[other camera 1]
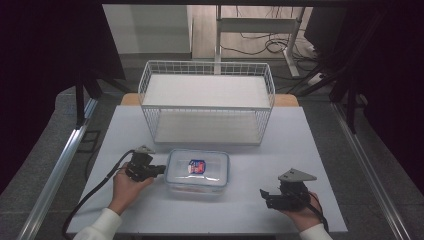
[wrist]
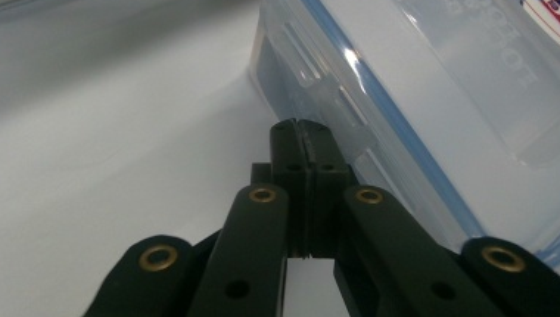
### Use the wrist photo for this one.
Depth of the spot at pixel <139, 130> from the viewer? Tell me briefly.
131 millimetres, roughly.

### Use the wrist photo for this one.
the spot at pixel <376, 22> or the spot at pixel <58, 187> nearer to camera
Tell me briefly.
The spot at pixel <58, 187>, it seems.

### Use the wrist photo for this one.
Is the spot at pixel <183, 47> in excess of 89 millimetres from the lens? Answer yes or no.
yes

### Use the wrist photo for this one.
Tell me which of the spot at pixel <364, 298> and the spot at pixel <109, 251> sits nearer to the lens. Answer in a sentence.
The spot at pixel <364, 298> is closer.

